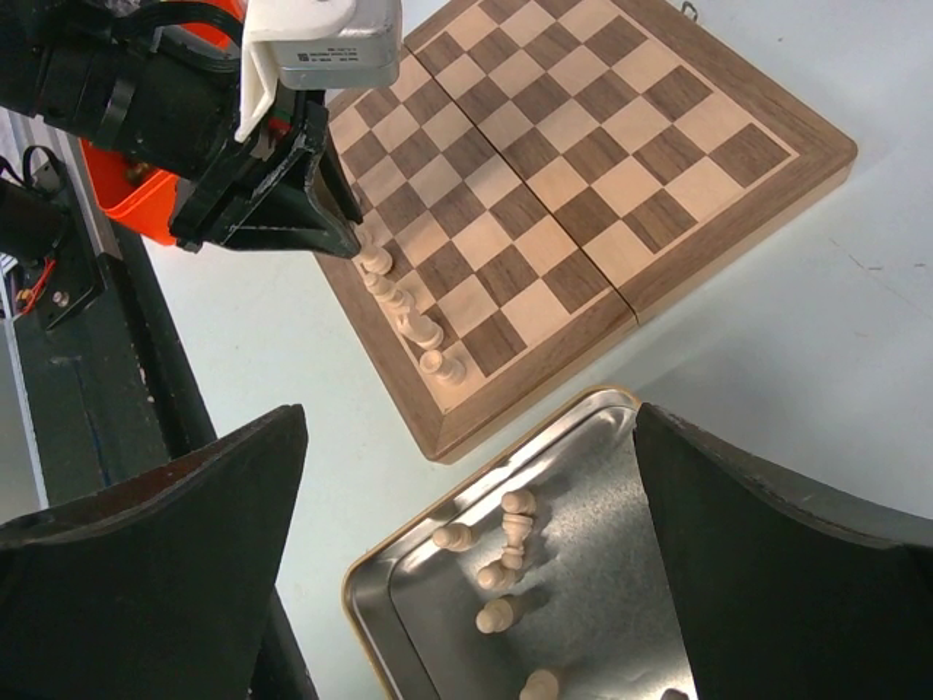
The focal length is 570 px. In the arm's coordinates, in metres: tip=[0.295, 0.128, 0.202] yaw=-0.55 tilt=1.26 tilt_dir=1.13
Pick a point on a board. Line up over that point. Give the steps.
Board: pixel (583, 161)
Where the gripper would land: (578, 493)
Error right in the picture ≈ 0.022 m
Error up in the picture ≈ 0.194 m
Picture right, in the arm's axes = (cos(yaw), sin(yaw)) = (cos(-0.55), sin(-0.55)) = (0.853, -0.523)
Picture up, in the arm's axes = (-sin(yaw), cos(yaw)) = (0.523, 0.853)
Move = error right · picture right + error up · picture up = 0.022 · (0.853, -0.523) + 0.194 · (0.523, 0.853) = (0.120, 0.154) m
New position = tip + move = (0.295, 0.128) + (0.120, 0.154) = (0.415, 0.282) m
Distance to move = √(0.120² + 0.154²) = 0.195 m
Lined up before moving (within 0.02 m)? 0.195 ≥ 0.02, so no
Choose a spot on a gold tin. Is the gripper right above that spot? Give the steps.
Gold tin: pixel (438, 503)
Where the gripper would land: (578, 493)
Error right in the picture ≈ -0.062 m
Error up in the picture ≈ -0.008 m
Picture right, in the arm's axes = (cos(yaw), sin(yaw)) = (cos(-0.55), sin(-0.55)) = (0.853, -0.523)
Picture up, in the arm's axes = (-sin(yaw), cos(yaw)) = (0.523, 0.853)
Move = error right · picture right + error up · picture up = -0.062 · (0.853, -0.523) + (-0.008) · (0.523, 0.853) = (-0.057, 0.026) m
New position = tip + move = (0.295, 0.128) + (-0.057, 0.026) = (0.238, 0.154) m
Distance to move = √((-0.057)² + 0.026²) = 0.063 m
Lined up (within 0.02 m)? 0.063 ≥ 0.02, so no
